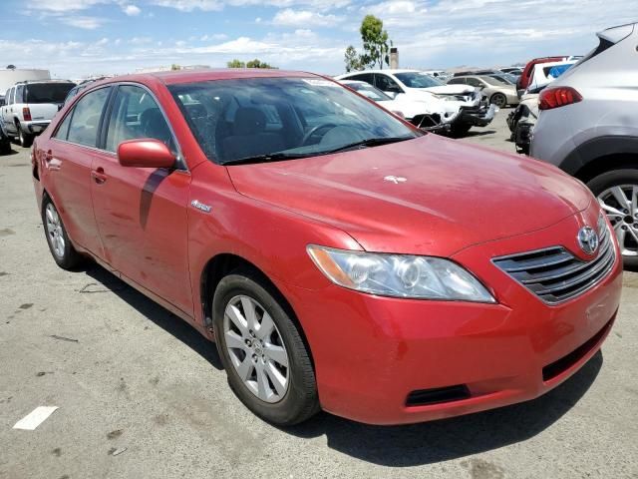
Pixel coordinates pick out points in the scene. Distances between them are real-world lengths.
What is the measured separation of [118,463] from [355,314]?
127cm

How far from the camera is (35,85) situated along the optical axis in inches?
675

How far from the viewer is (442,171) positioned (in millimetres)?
2771

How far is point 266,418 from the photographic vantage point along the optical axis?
2617 millimetres

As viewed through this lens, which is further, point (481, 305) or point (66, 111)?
point (66, 111)

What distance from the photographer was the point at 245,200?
251cm

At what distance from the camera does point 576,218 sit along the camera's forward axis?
96.8 inches

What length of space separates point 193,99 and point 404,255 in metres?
1.75

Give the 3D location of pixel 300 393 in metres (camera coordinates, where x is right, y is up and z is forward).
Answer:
(-0.08, -0.63, 2.35)

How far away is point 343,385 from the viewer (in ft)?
7.16

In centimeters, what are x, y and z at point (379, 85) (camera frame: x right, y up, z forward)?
(150, 383, 1424)

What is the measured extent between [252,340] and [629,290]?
9.23ft

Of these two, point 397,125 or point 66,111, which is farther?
point 66,111

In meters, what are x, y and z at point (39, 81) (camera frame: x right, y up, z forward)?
(-8.53, 4.82, 17.48)

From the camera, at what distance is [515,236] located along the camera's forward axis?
2.18 meters

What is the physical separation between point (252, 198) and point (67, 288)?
2.82 meters

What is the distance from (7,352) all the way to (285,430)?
203cm

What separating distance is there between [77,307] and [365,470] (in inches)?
109

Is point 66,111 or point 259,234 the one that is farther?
point 66,111

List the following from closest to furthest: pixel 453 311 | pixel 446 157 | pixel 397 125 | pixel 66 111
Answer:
pixel 453 311 < pixel 446 157 < pixel 397 125 < pixel 66 111

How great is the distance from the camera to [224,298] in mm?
2666

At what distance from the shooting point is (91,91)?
4312 mm

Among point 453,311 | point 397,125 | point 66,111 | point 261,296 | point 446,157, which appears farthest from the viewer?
point 66,111
